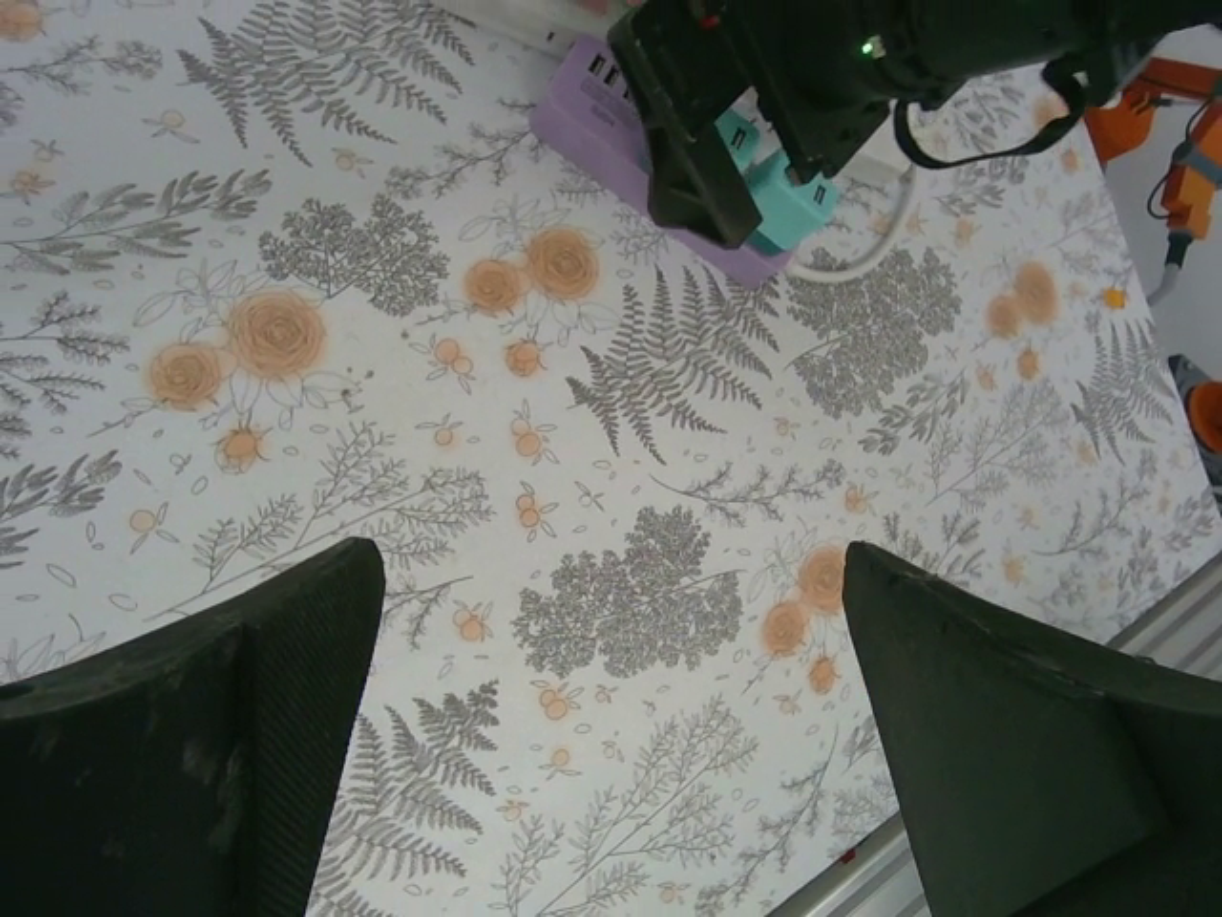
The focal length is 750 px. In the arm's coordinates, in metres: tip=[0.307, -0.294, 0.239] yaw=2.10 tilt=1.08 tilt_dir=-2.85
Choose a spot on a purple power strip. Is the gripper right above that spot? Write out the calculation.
Purple power strip: at (587, 123)
Spot straight below the gripper: (425, 570)
Offset right in the picture ≈ 0.064 m
Offset up in the picture ≈ 0.224 m
Picture right, in the arm's axes = (cos(yaw), sin(yaw)) = (cos(2.10), sin(2.10)) = (-0.505, 0.863)
Picture up, in the arm's axes = (-sin(yaw), cos(yaw)) = (-0.863, -0.505)
Move = offset right × picture right + offset up × picture up = 0.064 × (-0.505, 0.863) + 0.224 × (-0.863, -0.505) = (-0.226, -0.058) m
New position = tip + move = (0.307, -0.294) + (-0.226, -0.058) = (0.081, -0.352) m
Length of the move = √((-0.226)² + (-0.058)²) = 0.233 m
Lined up (within 0.02 m)? 0.233 ≥ 0.02, so no
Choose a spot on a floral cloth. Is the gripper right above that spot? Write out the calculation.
Floral cloth: at (319, 306)
Spot straight below the gripper: (425, 570)
Offset right in the picture ≈ -0.055 m
Offset up in the picture ≈ 0.121 m
Picture right, in the arm's axes = (cos(yaw), sin(yaw)) = (cos(2.10), sin(2.10)) = (-0.505, 0.863)
Picture up, in the arm's axes = (-sin(yaw), cos(yaw)) = (-0.863, -0.505)
Move = offset right × picture right + offset up × picture up = -0.055 × (-0.505, 0.863) + 0.121 × (-0.863, -0.505) = (-0.077, -0.109) m
New position = tip + move = (0.307, -0.294) + (-0.077, -0.109) = (0.230, -0.403) m
Length of the move = √((-0.077)² + (-0.109)²) = 0.133 m
Lined up (within 0.02 m)? 0.133 ≥ 0.02, so no
